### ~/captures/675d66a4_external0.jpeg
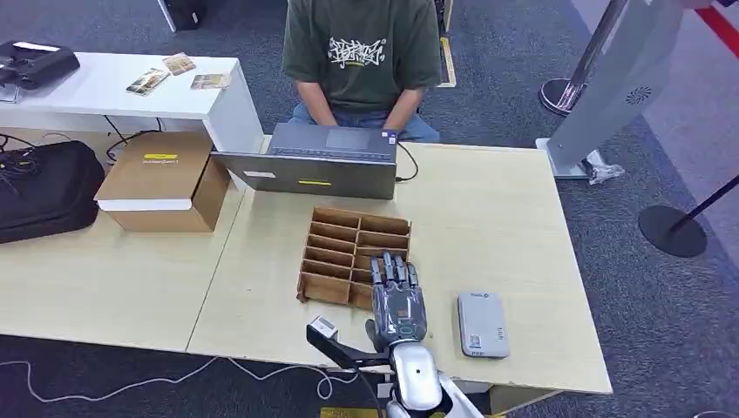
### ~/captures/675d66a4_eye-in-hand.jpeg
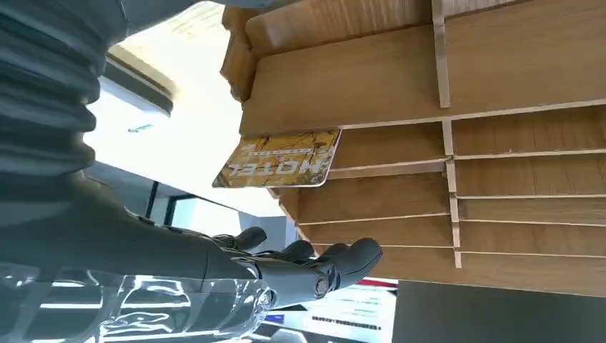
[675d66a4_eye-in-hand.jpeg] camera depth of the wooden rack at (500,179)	15 centimetres.
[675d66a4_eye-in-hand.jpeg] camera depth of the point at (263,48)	18 centimetres.
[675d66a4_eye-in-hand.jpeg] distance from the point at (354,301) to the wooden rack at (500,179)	747 centimetres.
